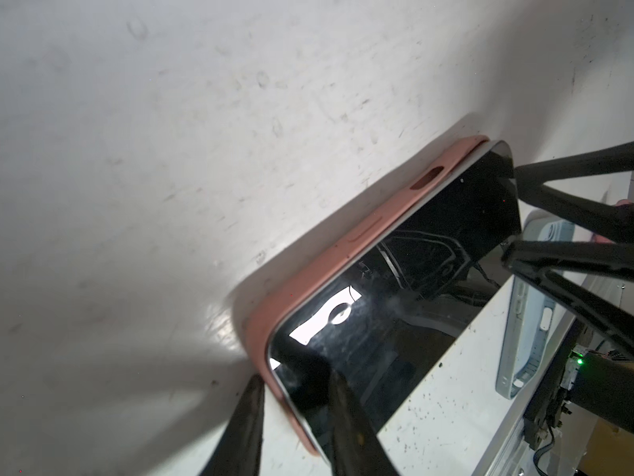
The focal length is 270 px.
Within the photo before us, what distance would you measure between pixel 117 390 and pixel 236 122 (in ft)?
0.24

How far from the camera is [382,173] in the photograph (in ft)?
0.36

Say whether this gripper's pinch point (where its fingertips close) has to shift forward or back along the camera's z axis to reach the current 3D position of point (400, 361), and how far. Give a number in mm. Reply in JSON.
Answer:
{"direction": "forward", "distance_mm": 26}

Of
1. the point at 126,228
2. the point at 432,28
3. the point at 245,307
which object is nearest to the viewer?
the point at 126,228

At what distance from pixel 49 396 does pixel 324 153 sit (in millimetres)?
95

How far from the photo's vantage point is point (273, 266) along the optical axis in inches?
3.47

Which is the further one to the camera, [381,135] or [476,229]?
[476,229]

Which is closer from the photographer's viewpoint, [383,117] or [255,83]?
[255,83]

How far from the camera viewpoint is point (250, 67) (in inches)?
2.74

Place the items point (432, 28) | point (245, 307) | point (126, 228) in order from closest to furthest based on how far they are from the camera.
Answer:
point (126, 228), point (245, 307), point (432, 28)

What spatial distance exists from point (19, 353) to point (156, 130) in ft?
0.18

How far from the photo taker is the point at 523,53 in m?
0.16

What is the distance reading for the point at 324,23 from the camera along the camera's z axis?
0.261ft

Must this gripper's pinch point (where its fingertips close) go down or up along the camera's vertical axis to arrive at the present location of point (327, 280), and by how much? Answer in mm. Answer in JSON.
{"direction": "up", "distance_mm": 36}

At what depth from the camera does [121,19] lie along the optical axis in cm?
5.2

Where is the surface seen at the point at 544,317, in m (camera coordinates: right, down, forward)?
(0.217, 0.070, 0.279)

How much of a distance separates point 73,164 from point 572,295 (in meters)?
0.18

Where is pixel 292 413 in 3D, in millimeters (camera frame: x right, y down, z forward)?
(-9, 56, 93)

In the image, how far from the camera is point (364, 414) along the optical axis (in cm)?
7.5

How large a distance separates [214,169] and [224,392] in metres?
0.07

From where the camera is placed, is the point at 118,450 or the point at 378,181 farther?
the point at 378,181

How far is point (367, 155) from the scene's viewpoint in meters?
0.10

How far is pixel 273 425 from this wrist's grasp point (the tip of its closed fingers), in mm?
23

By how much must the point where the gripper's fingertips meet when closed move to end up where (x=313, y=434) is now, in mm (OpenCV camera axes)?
(7, 17, 3)

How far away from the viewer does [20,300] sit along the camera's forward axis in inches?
2.06

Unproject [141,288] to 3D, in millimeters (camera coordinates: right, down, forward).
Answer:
(-46, 12, 66)

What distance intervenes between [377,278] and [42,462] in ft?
0.35
